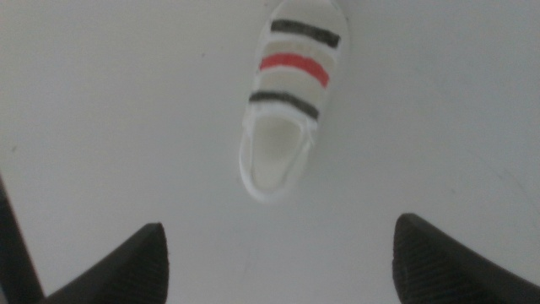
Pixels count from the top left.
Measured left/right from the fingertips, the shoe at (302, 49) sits 15 mm right.
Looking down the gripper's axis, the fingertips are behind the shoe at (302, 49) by 134 mm.
